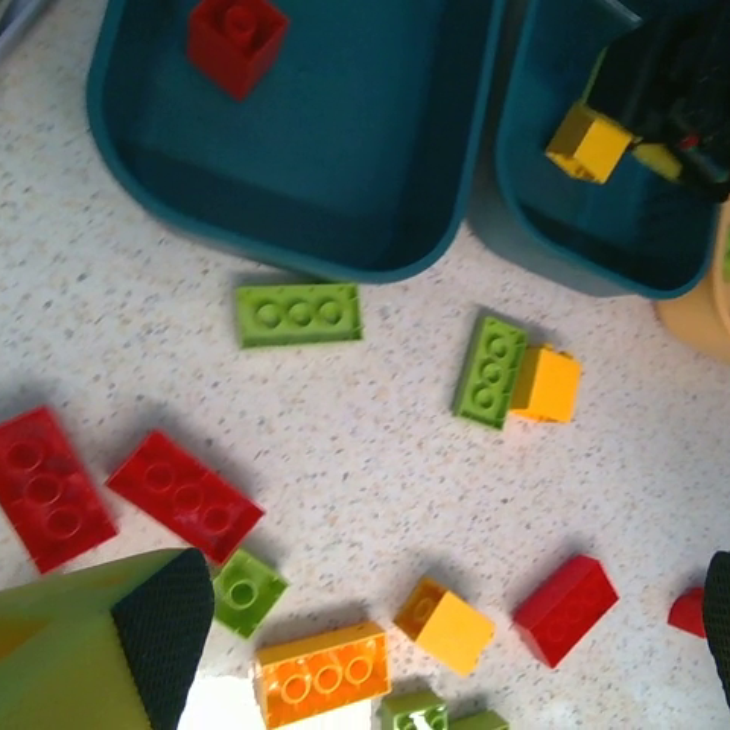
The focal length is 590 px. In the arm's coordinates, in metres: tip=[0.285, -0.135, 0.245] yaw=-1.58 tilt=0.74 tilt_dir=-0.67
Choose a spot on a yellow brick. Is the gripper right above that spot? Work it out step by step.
Yellow brick: at (437, 619)
Where the gripper would land: (232, 468)
Error right in the image ~ 0.100 m
Error up in the image ~ -0.079 m
Image right, in the arm's axes = (cos(yaw), sin(yaw)) = (cos(-1.58), sin(-1.58)) = (-0.009, -1.000)
Image up, in the arm's axes = (-sin(yaw), cos(yaw)) = (1.000, -0.009)
Move = error right * image right + error up * image up = 0.100 * (-0.009, -1.000) + (-0.079) * (1.000, -0.009) = (-0.080, -0.099) m
Goal = tip + move = (0.285, -0.135) + (-0.080, -0.099) = (0.205, -0.234) m
Length of the move = sqrt((-0.080)**2 + (-0.099)**2) = 0.127 m
Lined up (within 0.02 m)? 0.127 >= 0.02, so no
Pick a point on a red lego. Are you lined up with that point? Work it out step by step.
Red lego: at (28, 463)
Where the gripper would land: (232, 468)
Error right in the image ~ -0.084 m
Error up in the image ~ 0.006 m
Image right, in the arm's axes = (cos(yaw), sin(yaw)) = (cos(-1.58), sin(-1.58)) = (-0.009, -1.000)
Image up, in the arm's axes = (-sin(yaw), cos(yaw)) = (1.000, -0.009)
Move = error right * image right + error up * image up = -0.084 * (-0.009, -1.000) + 0.006 * (1.000, -0.009) = (0.007, 0.084) m
Goal = tip + move = (0.285, -0.135) + (0.007, 0.084) = (0.292, -0.051) m
Length of the move = sqrt(0.007**2 + 0.084**2) = 0.084 m
Lined up (within 0.02 m)? 0.084 >= 0.02, so no
